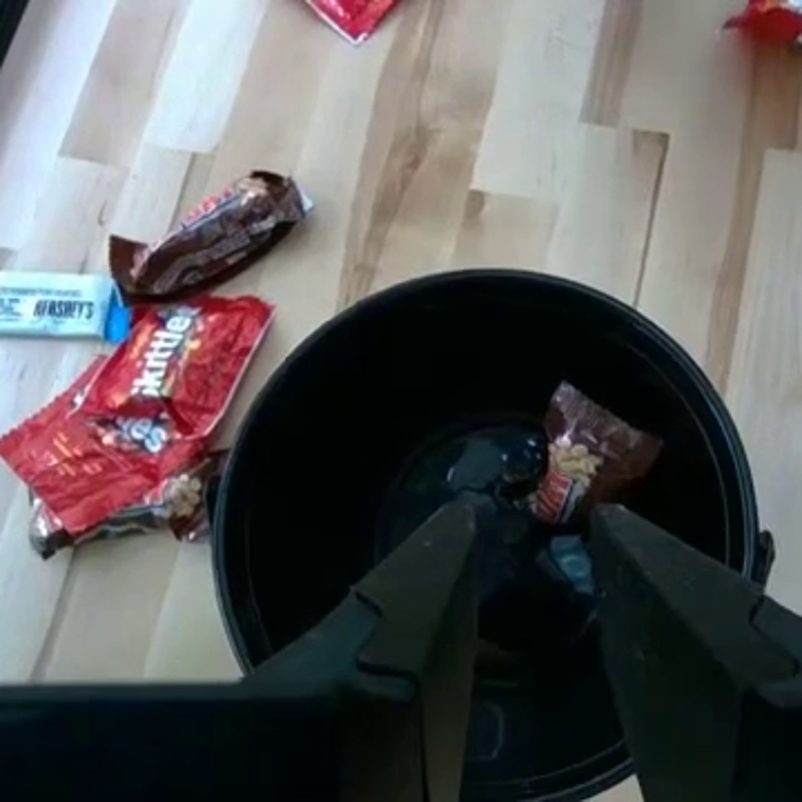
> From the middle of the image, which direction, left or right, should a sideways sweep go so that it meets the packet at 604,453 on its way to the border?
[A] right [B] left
A
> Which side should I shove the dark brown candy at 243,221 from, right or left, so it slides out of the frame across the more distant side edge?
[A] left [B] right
A
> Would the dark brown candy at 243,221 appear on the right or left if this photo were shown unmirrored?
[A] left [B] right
A
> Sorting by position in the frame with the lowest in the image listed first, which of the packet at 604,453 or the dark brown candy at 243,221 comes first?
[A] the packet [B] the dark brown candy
A
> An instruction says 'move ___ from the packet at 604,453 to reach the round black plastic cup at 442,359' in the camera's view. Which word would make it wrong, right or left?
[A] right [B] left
A
